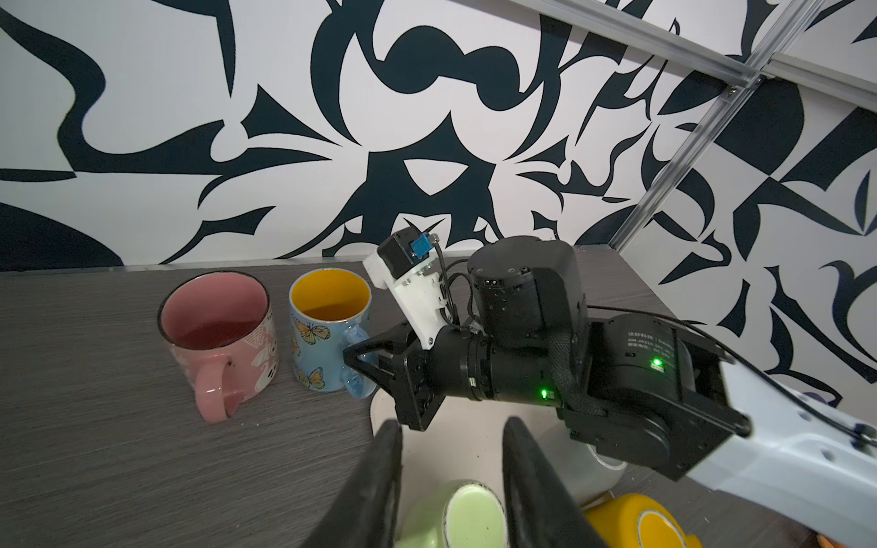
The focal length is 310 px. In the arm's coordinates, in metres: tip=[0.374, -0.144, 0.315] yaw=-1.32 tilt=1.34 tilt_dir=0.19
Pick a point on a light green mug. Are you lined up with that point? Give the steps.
Light green mug: at (469, 517)
Spot straight below the gripper: below the picture
Error right in the picture ~ 0.072 m
Error up in the picture ~ 0.026 m
Picture right, in the arm's axes = (cos(yaw), sin(yaw)) = (cos(-1.32), sin(-1.32)) = (0.248, -0.969)
Picture up, in the arm's axes = (-sin(yaw), cos(yaw)) = (0.969, 0.248)
Move = error right * picture right + error up * picture up = 0.072 * (0.248, -0.969) + 0.026 * (0.969, 0.248) = (0.043, -0.063) m
Target = tip + move = (0.374, -0.144) + (0.043, -0.063) = (0.417, -0.207) m
Length of the move = sqrt(0.043**2 + (-0.063)**2) = 0.076 m
Lined up (within 0.02 m)? 0.076 >= 0.02, so no
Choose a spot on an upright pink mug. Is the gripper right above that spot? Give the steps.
Upright pink mug: at (218, 323)
Spot straight below the gripper: below the picture
Error right in the picture ~ -0.198 m
Error up in the picture ~ 0.180 m
Picture right, in the arm's axes = (cos(yaw), sin(yaw)) = (cos(-1.32), sin(-1.32)) = (0.248, -0.969)
Picture up, in the arm's axes = (-sin(yaw), cos(yaw)) = (0.969, 0.248)
Move = error right * picture right + error up * picture up = -0.198 * (0.248, -0.969) + 0.180 * (0.969, 0.248) = (0.125, 0.237) m
Target = tip + move = (0.374, -0.144) + (0.125, 0.237) = (0.499, 0.093) m
Length of the move = sqrt(0.125**2 + 0.237**2) = 0.268 m
Lined up (within 0.02 m)? 0.268 >= 0.02, so no
